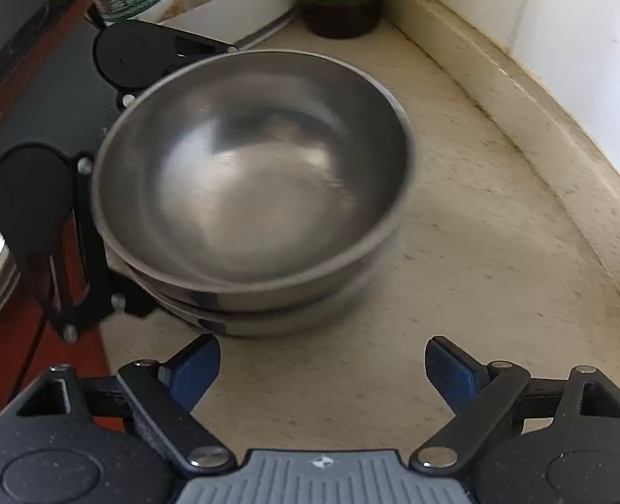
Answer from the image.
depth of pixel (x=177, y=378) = 9.2cm
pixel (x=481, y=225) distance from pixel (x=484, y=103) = 9.5cm
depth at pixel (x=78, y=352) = 19.7cm
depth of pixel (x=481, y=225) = 20.4cm
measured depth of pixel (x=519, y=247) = 19.6cm
